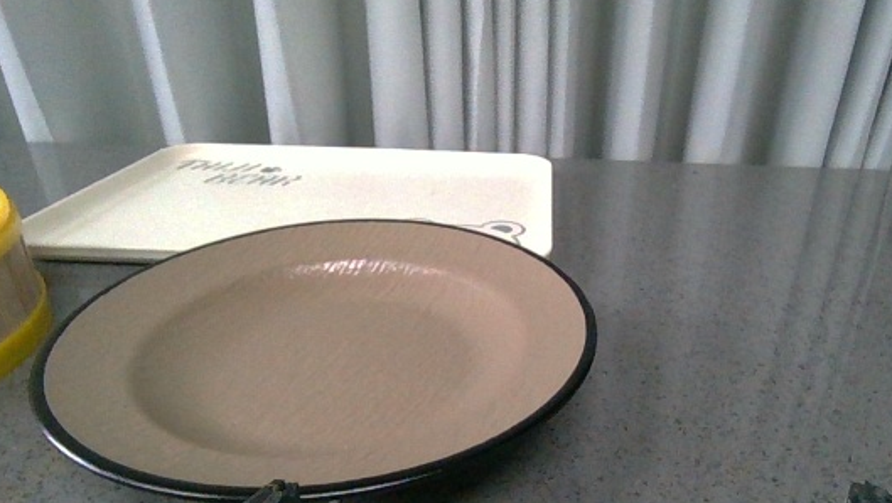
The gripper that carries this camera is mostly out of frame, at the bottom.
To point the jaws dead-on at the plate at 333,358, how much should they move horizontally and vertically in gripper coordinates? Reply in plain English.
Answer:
The alignment correction needed for the plate at 333,358 in gripper coordinates is 0.090m to the left and 0.094m down.
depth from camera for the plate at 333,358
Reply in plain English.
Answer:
The camera's distance to the plate at 333,358 comes out to 0.320m.
